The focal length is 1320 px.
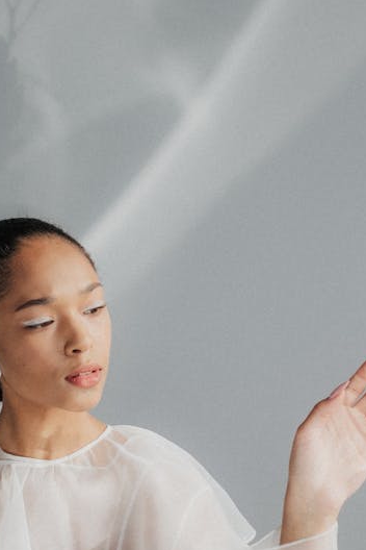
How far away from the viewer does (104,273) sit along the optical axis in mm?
2935

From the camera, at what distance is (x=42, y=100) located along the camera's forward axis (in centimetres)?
299

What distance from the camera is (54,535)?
6.84 feet

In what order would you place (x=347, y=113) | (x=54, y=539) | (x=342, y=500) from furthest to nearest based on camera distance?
(x=347, y=113) > (x=54, y=539) > (x=342, y=500)

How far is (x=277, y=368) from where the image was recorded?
112 inches

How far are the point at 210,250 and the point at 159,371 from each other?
0.94ft

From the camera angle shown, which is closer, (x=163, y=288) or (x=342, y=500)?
(x=342, y=500)

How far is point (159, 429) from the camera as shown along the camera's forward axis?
2.89 metres

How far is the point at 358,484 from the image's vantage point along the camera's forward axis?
5.41 feet

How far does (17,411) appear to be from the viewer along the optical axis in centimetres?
219

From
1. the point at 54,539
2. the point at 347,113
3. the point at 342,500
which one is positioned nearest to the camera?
the point at 342,500

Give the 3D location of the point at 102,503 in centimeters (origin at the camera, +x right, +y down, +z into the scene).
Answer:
(-13, 36, 210)

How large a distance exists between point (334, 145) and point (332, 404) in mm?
1274

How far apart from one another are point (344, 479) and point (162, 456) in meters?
0.57

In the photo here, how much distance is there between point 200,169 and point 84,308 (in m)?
0.84

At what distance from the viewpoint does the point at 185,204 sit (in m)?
2.90

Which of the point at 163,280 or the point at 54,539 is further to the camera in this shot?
the point at 163,280

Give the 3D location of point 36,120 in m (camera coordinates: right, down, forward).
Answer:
(-0.33, -0.35, 2.99)

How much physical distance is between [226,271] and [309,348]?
24 cm

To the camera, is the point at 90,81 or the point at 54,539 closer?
the point at 54,539

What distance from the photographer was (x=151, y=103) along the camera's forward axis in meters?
2.94

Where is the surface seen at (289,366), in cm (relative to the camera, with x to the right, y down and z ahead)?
(23, 19, 283)

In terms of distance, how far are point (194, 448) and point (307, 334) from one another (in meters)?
0.35
